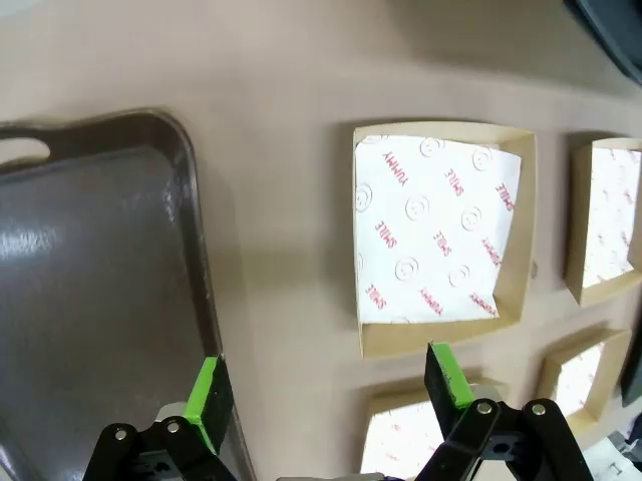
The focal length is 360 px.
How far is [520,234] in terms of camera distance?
24.4cm

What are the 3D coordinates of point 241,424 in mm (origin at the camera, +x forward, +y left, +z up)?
(262, 63, -143)

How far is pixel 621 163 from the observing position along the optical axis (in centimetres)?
26.4

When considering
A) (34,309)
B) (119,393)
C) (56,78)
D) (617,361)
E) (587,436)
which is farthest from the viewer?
(587,436)

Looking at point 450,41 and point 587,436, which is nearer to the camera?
point 450,41

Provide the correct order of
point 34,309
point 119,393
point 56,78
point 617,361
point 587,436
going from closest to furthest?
point 56,78, point 34,309, point 119,393, point 617,361, point 587,436

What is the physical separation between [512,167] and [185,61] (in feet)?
0.771

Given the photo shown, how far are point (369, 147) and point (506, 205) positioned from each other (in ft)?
0.385

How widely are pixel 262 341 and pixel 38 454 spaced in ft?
0.940

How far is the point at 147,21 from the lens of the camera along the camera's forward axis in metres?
0.179

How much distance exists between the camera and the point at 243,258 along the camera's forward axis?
22.8cm

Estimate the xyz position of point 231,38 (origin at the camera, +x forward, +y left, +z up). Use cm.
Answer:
(19.2, 5.4, 12.6)

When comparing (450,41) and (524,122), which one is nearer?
(450,41)

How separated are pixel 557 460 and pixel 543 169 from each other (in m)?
0.248

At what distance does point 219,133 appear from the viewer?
0.206m

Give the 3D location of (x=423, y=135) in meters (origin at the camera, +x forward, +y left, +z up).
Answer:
(0.214, -0.065, 0.068)

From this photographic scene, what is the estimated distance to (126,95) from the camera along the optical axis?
0.622 ft

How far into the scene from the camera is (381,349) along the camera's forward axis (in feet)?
0.789

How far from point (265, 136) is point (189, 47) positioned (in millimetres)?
76

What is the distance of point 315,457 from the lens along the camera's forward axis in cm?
28.4

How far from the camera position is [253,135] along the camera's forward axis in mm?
210

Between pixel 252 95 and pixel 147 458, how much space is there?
194mm

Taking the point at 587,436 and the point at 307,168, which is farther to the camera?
the point at 587,436
